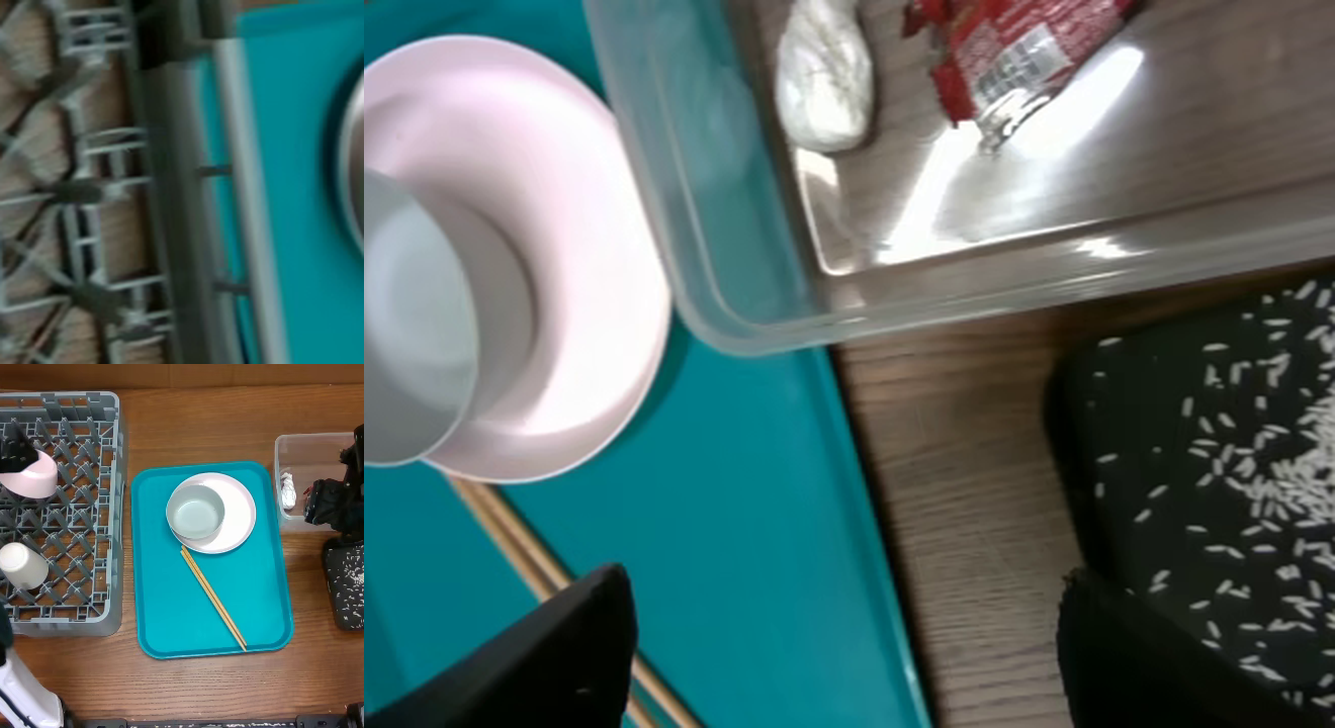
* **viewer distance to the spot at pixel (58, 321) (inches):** 13.3
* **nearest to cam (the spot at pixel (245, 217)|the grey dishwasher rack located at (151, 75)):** spot at pixel (245, 217)
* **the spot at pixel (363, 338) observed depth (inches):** 16.6
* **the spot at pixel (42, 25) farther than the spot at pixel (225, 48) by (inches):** 2.3
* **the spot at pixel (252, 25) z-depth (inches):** 15.4
